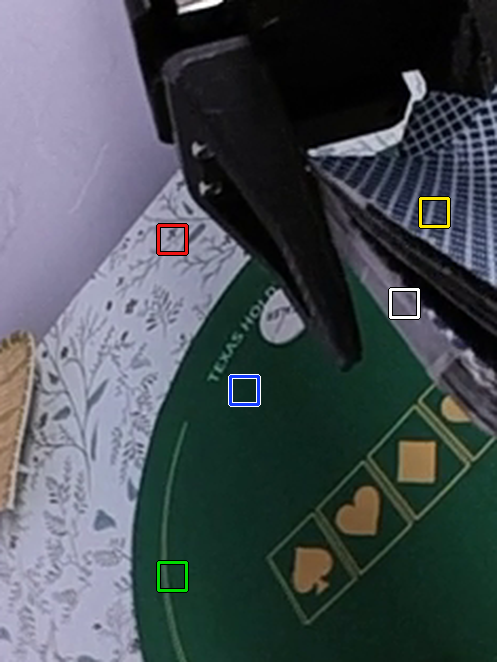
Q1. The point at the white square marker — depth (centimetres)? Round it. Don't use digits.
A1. twelve centimetres

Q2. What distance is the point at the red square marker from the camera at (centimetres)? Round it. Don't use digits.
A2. sixty-eight centimetres

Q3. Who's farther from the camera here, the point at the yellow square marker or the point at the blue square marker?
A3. the point at the blue square marker

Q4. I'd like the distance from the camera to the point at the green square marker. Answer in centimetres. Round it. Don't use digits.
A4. forty-nine centimetres

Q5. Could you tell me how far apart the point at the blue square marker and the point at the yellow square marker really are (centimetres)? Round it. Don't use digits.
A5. forty centimetres

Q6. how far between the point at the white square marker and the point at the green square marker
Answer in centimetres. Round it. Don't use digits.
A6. forty-two centimetres

